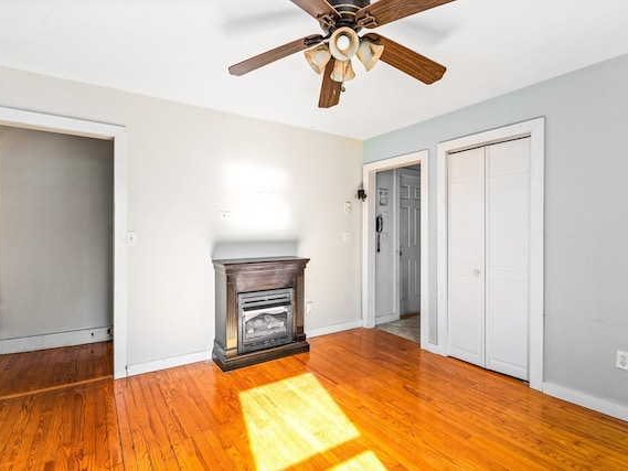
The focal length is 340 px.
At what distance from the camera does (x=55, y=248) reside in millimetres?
3647

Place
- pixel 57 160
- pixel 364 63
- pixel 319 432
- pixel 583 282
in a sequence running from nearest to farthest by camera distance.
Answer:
1. pixel 364 63
2. pixel 319 432
3. pixel 583 282
4. pixel 57 160

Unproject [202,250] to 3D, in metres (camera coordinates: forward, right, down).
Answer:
(3.33, -1.11, 0.15)

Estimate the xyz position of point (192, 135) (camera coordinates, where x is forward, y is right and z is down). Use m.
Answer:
(3.26, -1.18, -0.98)

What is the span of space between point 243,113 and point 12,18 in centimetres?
185

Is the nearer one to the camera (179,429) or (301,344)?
(179,429)

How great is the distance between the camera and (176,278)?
125 inches

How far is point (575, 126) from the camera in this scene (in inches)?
101

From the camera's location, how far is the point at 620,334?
2.36 meters

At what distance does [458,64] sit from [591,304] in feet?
6.63

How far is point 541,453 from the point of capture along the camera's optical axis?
1957 mm

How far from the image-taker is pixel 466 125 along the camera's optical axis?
3297 mm

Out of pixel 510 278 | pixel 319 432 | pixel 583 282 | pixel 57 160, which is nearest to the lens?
pixel 319 432

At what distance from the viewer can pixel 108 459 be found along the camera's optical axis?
6.14ft

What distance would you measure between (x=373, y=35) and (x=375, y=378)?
2582 mm

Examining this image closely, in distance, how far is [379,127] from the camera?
155 inches

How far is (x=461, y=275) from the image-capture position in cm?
341

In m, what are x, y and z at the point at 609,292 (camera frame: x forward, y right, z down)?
(2.41, 2.10, 0.41)

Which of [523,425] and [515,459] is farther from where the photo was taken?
[523,425]

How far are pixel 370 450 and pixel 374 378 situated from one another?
98 centimetres

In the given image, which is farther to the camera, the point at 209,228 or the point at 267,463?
the point at 209,228

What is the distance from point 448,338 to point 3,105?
434 centimetres

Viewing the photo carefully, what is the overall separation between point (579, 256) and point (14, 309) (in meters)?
5.21
